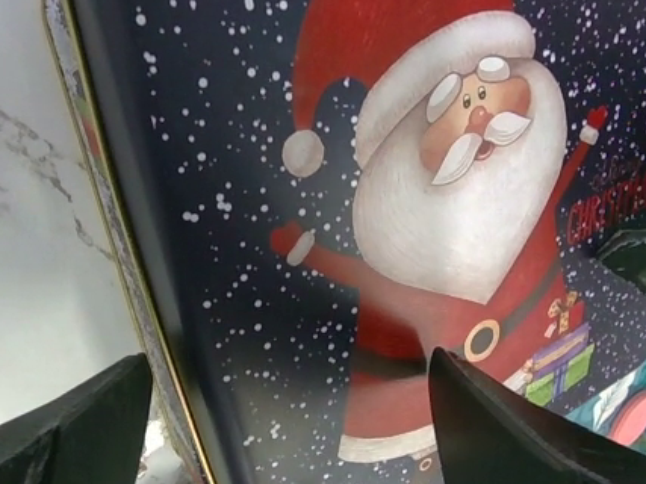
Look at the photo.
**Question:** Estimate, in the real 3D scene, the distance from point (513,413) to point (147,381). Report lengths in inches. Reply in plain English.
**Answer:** Straight-line distance, point (513,413) to point (147,381): 3 in.

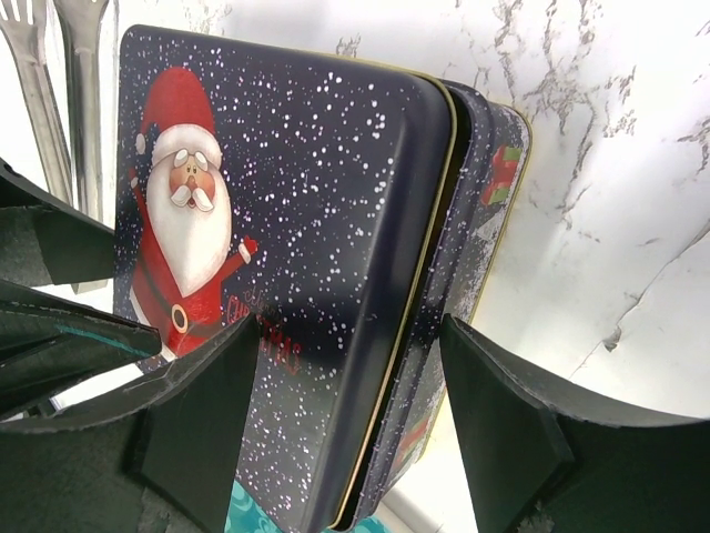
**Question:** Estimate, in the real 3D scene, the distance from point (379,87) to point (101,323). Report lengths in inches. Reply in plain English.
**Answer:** Straight-line distance, point (379,87) to point (101,323): 6 in.

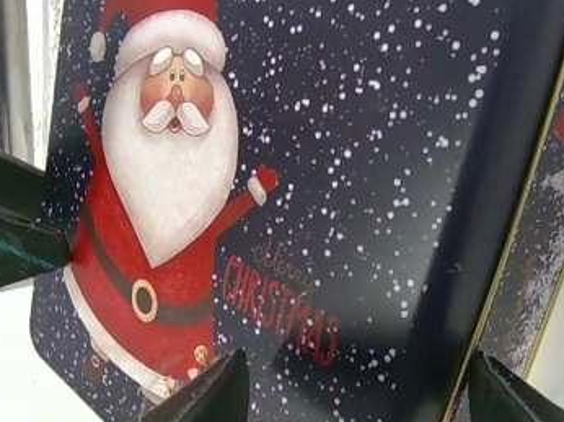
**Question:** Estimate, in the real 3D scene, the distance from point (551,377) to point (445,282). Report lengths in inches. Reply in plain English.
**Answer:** Straight-line distance, point (551,377) to point (445,282): 3 in.

